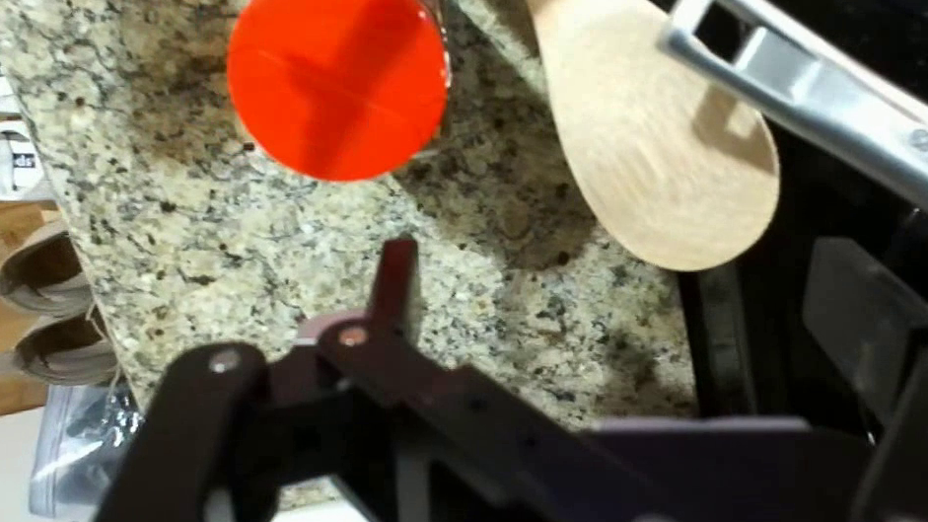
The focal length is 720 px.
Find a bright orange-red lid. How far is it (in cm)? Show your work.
Pixel: (336, 68)
Edges: (227, 71), (445, 71)
Size in the image = 445 - 227 = 218 px
Actual size ~ 5.5 cm
Depth = focal length * actual size / size in the image = 720 * 5.5 / 218 = 18.2 cm
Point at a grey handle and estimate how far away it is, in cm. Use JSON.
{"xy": [815, 90], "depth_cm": 16.9}
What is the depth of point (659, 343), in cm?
36.8
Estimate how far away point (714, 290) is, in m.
0.31
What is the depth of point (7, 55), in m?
0.32
